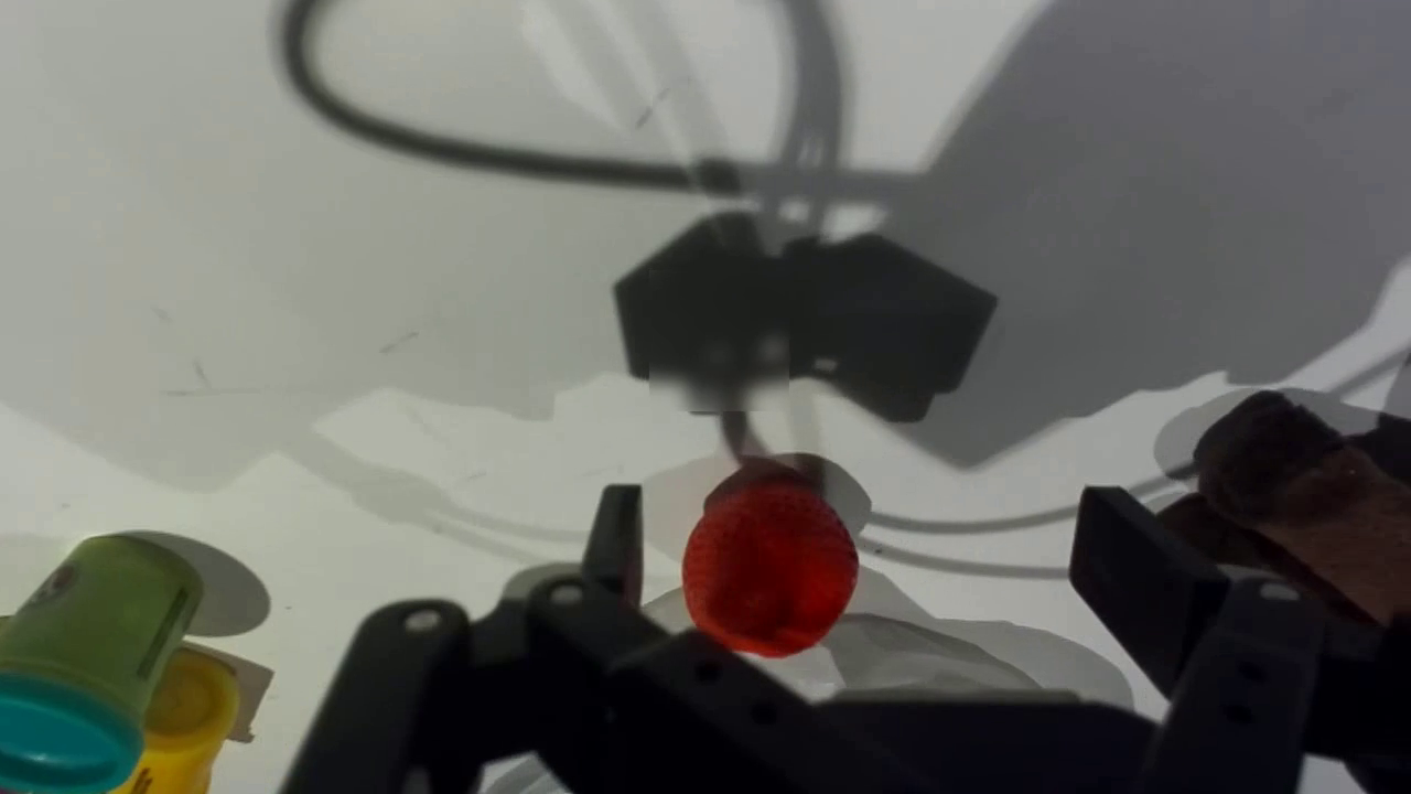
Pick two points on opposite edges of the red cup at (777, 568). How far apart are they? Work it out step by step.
Physical size ≈ 4.3 cm
Endpoints: (697, 521), (844, 609)
Size in pixels = sqrt((844 - 697)^2 + (609 - 521)^2) = 171 px
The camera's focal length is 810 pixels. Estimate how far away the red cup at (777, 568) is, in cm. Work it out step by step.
Depth = focal length * physical size / size in pixels = 810 * 4.3 / 171 = 20.4 cm
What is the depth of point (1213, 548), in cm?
21.9
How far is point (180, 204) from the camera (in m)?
0.170
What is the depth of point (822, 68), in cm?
15.4
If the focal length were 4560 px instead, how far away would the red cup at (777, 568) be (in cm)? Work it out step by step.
Depth = focal length * physical size / size in pixels = 4560 * 4.3 / 171 = 114.7 cm
